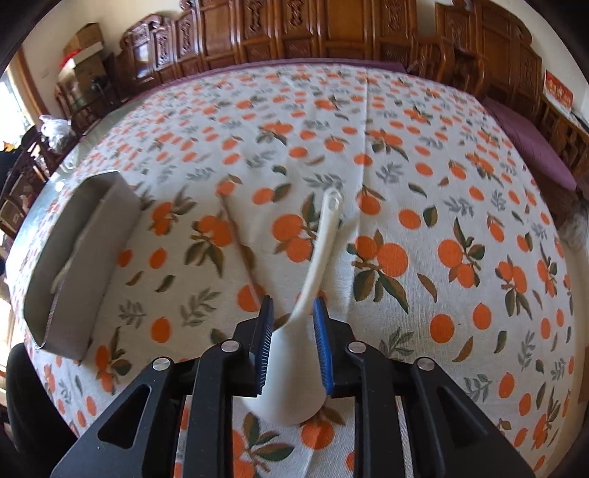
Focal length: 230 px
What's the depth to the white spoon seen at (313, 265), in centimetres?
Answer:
16 centimetres
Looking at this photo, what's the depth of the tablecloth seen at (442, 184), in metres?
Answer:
0.19 metres
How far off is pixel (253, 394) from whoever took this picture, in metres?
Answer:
0.06 metres
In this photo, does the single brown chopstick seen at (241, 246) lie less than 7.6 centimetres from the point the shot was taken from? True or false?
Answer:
false
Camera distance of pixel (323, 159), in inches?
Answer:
9 inches
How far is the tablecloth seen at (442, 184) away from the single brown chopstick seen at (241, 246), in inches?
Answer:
8 inches
